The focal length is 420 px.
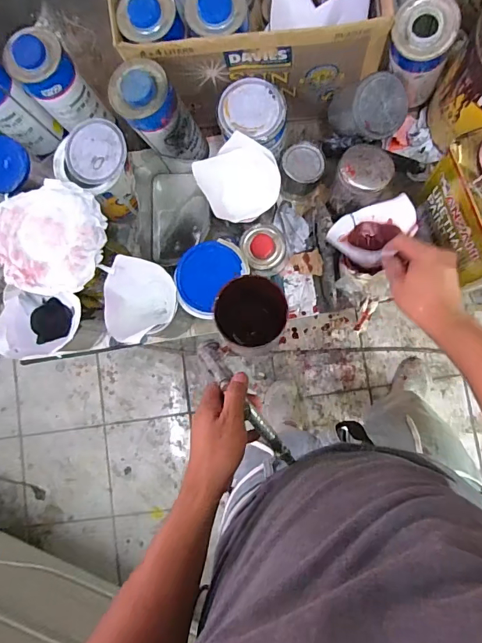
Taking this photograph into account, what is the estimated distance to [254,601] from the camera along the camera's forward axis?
28.9cm

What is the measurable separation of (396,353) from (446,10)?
41.21 inches

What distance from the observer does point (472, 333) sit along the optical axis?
0.424 m

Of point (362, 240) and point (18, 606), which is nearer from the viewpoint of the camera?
point (362, 240)

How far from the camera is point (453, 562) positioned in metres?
0.273

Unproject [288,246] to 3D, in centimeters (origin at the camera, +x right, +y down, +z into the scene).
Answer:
(8.3, -13.0, 70.4)

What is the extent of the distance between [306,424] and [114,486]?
0.714 metres

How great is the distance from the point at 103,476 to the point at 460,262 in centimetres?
141.5

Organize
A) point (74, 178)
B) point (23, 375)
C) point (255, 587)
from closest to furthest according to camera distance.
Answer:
point (255, 587) → point (74, 178) → point (23, 375)

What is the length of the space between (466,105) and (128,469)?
144.3cm

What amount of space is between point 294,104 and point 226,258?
0.350 meters

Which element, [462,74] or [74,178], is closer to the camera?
[462,74]

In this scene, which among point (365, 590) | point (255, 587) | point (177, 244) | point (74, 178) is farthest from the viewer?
point (177, 244)

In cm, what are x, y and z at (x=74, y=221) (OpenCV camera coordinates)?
(-23.8, -14.6, 60.9)

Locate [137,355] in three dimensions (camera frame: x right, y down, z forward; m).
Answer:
(-0.375, 0.121, 1.559)

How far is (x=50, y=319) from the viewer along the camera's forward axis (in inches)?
27.11

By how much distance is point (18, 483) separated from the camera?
5.179ft

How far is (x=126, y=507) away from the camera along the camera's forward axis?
1501 mm

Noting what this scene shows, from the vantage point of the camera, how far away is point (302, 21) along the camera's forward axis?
61.5cm

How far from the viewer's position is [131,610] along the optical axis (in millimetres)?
375

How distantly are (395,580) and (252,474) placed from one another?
0.335m

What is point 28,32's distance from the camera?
59.0 centimetres

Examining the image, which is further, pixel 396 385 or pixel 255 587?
pixel 396 385
